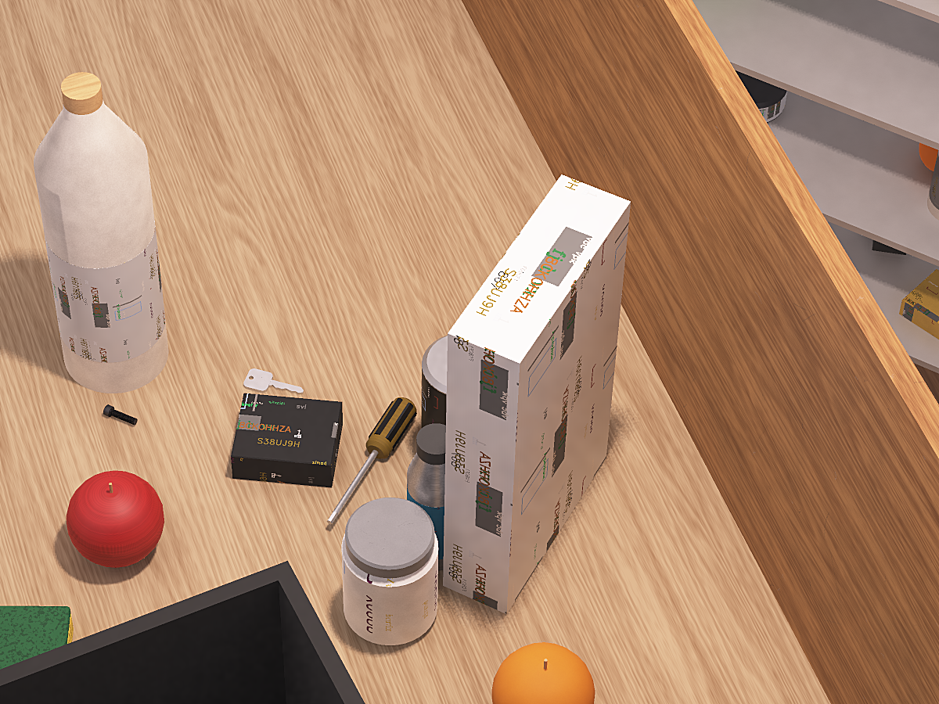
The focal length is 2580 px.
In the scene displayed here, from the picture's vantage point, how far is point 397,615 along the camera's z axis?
195.2 centimetres

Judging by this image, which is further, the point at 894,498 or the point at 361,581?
the point at 361,581

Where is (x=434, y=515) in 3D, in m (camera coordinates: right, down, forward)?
(-0.027, 0.125, 1.980)

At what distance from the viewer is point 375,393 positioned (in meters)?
2.153

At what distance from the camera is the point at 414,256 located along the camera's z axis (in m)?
2.253

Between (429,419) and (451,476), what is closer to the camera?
(451,476)

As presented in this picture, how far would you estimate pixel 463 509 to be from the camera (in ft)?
6.356

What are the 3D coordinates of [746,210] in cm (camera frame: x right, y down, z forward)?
(20.1, -10.3, 187.2)

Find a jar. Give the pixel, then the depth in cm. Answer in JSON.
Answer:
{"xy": [390, 571], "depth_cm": 191.3}

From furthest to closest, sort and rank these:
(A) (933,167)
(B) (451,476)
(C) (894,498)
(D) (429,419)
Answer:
(A) (933,167), (D) (429,419), (B) (451,476), (C) (894,498)

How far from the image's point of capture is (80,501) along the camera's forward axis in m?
1.995

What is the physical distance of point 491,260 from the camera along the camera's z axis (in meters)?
2.252

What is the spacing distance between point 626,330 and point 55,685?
673 millimetres

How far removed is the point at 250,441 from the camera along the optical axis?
2.078m

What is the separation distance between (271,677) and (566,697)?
0.718 ft

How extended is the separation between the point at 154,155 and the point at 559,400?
23.06 inches

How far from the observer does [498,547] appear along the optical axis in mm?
1950
